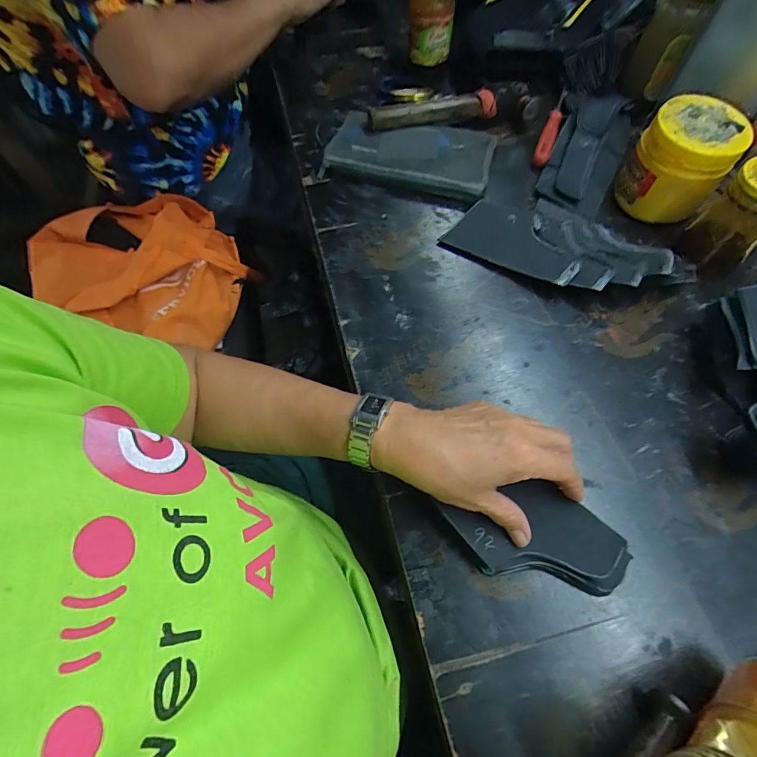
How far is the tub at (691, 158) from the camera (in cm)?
44.8
